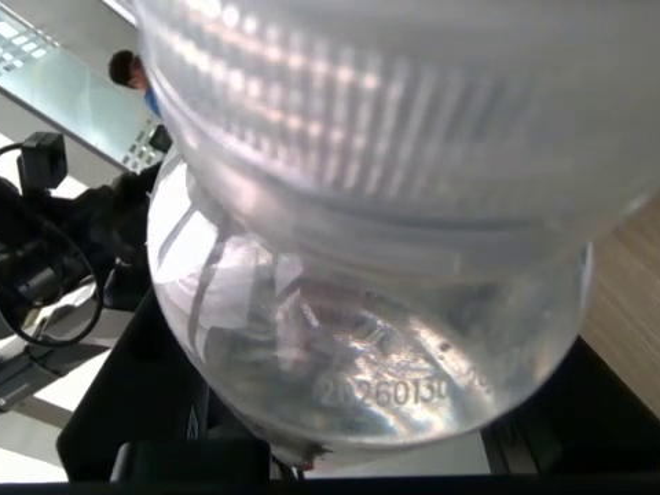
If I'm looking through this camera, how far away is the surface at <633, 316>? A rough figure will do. About 13 in.
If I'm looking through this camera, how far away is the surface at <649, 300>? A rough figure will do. About 13 in.
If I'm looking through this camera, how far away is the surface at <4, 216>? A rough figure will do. About 15 in.
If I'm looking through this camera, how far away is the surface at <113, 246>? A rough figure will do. About 15 in.
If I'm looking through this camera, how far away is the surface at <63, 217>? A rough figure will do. About 15 in.
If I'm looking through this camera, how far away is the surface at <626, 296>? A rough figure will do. About 13 in.
